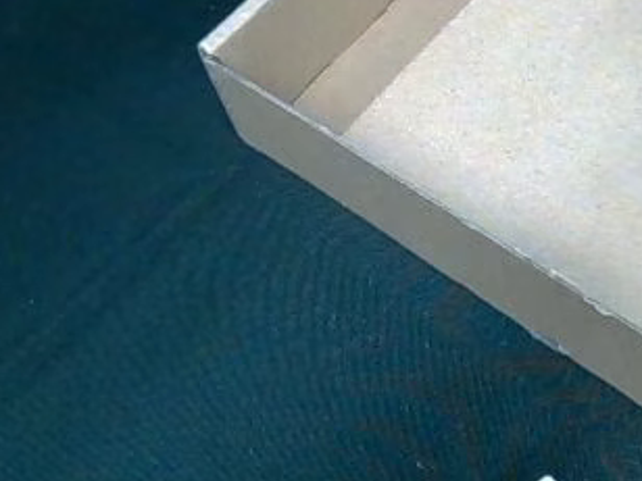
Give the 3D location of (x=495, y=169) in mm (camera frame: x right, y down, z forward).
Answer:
(52, -21, 242)

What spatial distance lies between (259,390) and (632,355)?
0.321 feet

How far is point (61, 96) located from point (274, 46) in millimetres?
84

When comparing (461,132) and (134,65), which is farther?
(134,65)

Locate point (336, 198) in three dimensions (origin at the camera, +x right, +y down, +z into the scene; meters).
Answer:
(0.005, -0.012, 0.247)

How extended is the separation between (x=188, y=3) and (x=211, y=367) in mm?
141

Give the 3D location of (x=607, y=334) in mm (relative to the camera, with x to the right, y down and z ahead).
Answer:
(66, 21, 182)

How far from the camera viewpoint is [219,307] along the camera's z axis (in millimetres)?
237

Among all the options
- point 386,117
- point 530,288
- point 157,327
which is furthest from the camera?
point 386,117

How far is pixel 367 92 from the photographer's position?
0.869 ft

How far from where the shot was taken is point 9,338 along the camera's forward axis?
0.802ft

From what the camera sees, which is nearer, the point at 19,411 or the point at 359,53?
the point at 19,411

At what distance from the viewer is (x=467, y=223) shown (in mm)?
193

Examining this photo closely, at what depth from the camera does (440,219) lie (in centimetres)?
20.1

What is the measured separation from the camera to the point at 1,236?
0.865 feet

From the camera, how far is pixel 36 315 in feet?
0.810

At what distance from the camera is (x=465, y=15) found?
274 mm

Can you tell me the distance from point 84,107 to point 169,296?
82 millimetres

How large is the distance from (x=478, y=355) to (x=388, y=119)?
83 mm

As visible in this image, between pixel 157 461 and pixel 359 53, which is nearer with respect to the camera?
pixel 157 461

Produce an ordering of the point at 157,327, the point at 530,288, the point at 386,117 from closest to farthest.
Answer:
the point at 530,288, the point at 157,327, the point at 386,117

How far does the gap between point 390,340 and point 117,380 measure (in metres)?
0.077

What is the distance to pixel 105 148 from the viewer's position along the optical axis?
27.4 cm
